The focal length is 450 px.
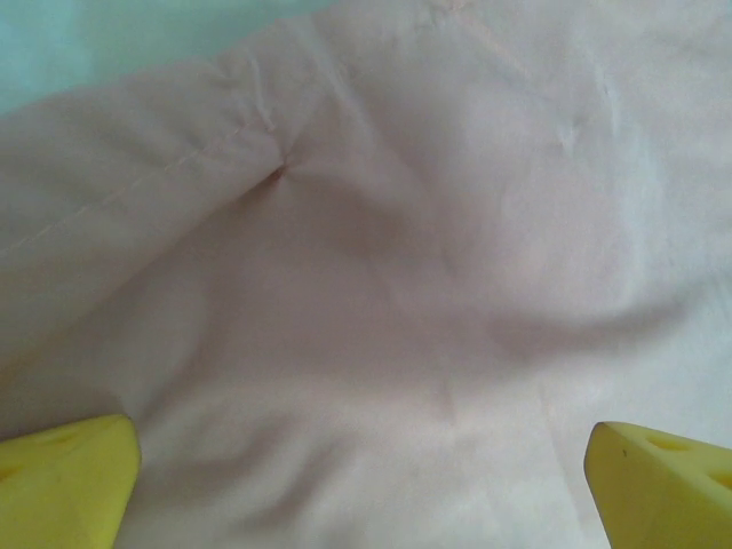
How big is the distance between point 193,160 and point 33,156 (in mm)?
33

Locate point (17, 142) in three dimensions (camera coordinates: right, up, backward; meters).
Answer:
(-0.073, 0.029, -0.096)

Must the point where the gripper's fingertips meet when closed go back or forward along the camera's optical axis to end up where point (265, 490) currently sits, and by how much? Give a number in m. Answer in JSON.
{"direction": "forward", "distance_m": 0.022}

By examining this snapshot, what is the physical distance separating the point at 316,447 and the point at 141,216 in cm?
7.5

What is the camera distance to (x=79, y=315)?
0.325 feet

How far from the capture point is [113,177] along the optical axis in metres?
0.103

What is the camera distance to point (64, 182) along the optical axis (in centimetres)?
9.8

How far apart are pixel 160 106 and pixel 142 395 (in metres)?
0.070

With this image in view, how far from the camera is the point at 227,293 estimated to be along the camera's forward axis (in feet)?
0.382

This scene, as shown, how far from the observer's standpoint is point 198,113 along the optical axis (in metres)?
0.114

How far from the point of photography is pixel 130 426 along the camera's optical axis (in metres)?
0.091

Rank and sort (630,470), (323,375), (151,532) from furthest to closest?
(323,375)
(151,532)
(630,470)

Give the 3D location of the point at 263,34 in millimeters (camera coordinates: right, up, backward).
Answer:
(-27, 70, -128)

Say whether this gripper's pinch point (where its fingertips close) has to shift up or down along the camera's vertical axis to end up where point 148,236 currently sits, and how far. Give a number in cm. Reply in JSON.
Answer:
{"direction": "up", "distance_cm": 4.4}

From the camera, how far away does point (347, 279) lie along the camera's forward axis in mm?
134

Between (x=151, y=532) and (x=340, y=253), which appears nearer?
(x=151, y=532)

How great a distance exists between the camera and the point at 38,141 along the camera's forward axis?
0.097 metres

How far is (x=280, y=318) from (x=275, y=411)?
0.080 ft

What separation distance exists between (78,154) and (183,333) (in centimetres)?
4.7

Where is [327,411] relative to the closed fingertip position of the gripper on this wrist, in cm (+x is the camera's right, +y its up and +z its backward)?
(-0.9, -0.3, -3.1)

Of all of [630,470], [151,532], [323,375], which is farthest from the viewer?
[323,375]

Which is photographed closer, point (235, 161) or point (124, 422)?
point (124, 422)

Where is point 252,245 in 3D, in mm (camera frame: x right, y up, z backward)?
(-29, 9, -123)

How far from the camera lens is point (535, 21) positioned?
0.185 meters

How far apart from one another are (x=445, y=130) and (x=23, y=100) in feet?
0.385

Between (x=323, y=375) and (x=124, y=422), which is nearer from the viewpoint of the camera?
(x=124, y=422)

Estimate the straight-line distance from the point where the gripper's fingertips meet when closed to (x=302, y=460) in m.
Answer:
0.035
